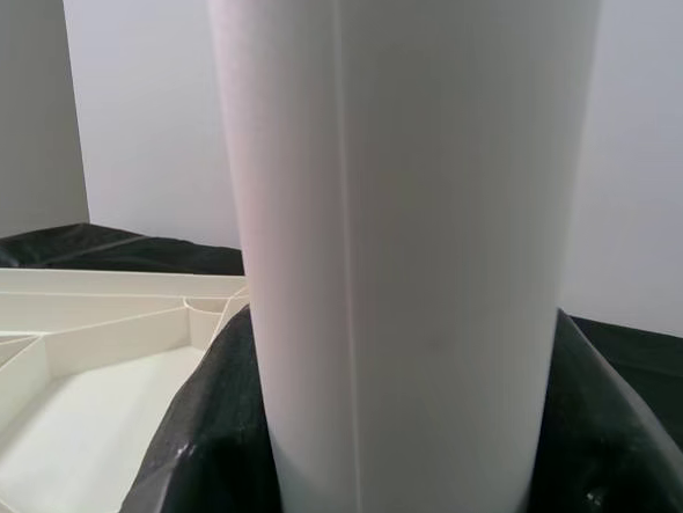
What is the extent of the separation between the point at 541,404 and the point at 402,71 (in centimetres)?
4.4

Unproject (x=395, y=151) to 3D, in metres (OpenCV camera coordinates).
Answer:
(0.006, -0.011, 0.049)

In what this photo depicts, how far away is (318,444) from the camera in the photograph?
5.6 centimetres

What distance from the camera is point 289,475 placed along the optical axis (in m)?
0.060

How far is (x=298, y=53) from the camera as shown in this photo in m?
0.047

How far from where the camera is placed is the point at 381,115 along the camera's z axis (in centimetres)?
4.8

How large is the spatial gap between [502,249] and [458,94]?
1.8 cm

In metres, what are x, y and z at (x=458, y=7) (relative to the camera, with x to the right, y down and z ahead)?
(0.011, -0.024, 0.044)

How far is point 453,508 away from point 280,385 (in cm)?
2.5

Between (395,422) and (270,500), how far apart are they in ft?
0.073

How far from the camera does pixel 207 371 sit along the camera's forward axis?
6.4cm

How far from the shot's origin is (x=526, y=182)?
52 millimetres

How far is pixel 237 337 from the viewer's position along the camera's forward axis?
0.230ft

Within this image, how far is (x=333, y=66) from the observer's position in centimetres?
4.7

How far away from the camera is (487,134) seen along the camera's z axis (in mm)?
49

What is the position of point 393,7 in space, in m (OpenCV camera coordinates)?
(0.005, -0.024, 0.044)
